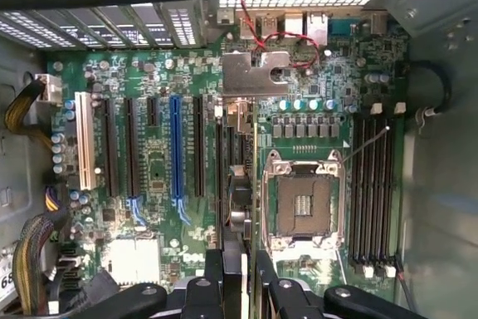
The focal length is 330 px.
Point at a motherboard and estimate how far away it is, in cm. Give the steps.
Location: (156, 154)
Opposite edges: (52, 149), (400, 160)
Size in pixels = √((400 - 52)² + (160 - 149)²) = 348 px
Real size ≈ 31.7 cm
Distance from the camera = focal length · real size / size in pixels = 330 · 31.7 / 348 = 30.1 cm
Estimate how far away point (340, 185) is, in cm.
30.0
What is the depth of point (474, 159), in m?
0.219
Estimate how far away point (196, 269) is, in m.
0.312
